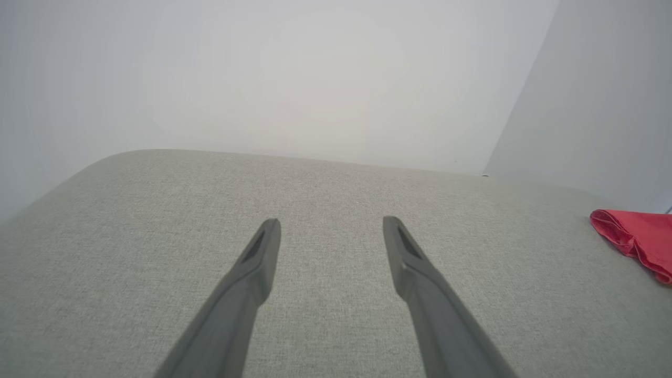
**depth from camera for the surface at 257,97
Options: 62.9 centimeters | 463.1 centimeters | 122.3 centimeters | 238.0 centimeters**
62.9 centimeters

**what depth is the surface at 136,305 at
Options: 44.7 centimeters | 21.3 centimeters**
21.3 centimeters

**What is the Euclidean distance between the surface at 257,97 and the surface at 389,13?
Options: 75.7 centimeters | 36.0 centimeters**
36.0 centimeters

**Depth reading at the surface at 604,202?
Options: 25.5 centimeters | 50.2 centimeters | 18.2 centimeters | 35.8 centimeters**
50.2 centimeters

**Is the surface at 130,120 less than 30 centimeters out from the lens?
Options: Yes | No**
No

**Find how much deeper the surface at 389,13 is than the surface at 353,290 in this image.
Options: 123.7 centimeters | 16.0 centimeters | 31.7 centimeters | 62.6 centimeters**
31.7 centimeters

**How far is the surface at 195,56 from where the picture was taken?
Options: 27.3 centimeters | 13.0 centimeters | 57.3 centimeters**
57.3 centimeters

